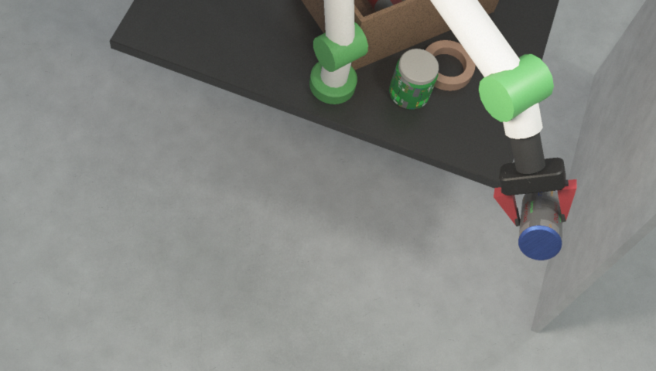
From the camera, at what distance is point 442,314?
226.0cm

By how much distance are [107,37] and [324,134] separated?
70.4 centimetres

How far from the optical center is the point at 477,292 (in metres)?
2.299

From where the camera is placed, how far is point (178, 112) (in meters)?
2.445

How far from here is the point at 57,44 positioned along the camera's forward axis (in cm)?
250.2

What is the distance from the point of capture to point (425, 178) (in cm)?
243.9

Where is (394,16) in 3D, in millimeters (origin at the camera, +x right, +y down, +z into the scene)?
(133, -337, 1712)

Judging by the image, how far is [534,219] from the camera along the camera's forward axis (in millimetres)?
1334

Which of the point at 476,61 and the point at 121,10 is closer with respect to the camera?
the point at 476,61

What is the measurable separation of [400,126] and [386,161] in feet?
2.250

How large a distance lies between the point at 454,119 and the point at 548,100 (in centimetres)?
92.6

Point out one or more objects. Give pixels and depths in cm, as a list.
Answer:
- can [541,226]: 131.4 cm

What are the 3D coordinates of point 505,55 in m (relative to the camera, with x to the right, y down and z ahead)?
(0.257, -0.189, 1.245)

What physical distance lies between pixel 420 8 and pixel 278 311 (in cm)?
88.9

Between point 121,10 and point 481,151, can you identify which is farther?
point 121,10

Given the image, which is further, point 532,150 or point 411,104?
point 411,104

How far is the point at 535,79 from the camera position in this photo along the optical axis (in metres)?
1.236

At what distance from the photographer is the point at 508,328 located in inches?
89.05
